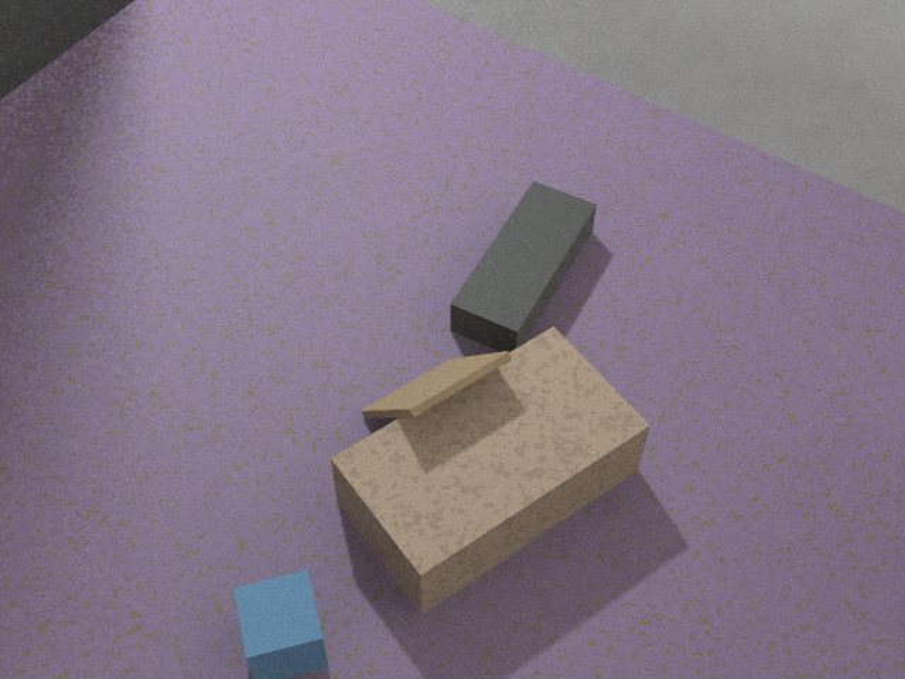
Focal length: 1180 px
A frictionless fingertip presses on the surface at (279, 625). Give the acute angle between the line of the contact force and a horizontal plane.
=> Around 90°.
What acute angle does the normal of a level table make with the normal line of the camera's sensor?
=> Around 37°.
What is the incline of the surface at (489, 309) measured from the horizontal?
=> Around 0°.
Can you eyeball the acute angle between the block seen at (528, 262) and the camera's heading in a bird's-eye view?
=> Around 27°.
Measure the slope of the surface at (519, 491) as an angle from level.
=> Around 0°.
